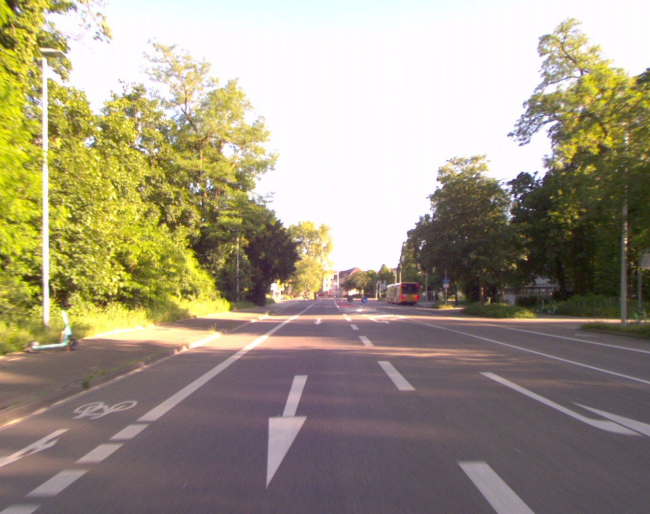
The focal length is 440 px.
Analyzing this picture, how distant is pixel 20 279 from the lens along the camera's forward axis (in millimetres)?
13777

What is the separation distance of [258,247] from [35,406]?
133 feet

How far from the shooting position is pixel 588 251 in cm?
3594

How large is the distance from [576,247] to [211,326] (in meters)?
33.7

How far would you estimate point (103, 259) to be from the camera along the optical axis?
18137 mm

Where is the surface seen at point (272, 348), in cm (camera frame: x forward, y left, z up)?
(1343, 163, -285)

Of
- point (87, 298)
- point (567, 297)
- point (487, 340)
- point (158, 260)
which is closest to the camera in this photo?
point (487, 340)

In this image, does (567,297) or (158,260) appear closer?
(158,260)

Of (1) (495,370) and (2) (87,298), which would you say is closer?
(1) (495,370)

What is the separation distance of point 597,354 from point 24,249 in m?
16.3

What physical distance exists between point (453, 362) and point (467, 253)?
2564cm

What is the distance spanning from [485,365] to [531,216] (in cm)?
3271

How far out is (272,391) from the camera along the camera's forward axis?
7.51 m

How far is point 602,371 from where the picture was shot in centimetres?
918

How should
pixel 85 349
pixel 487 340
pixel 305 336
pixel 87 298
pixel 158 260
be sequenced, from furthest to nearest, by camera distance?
pixel 158 260 → pixel 87 298 → pixel 305 336 → pixel 487 340 → pixel 85 349

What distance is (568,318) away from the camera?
28.0 metres

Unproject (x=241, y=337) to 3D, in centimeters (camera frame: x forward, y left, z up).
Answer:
(1663, 320, -313)

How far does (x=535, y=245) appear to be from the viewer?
4020 cm

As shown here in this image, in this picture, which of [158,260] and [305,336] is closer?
[305,336]

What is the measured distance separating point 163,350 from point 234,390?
5.73m

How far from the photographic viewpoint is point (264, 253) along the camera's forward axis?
45.3 m

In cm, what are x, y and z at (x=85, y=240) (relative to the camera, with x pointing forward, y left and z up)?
(1659, 909, 61)

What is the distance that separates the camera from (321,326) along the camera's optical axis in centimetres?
2159
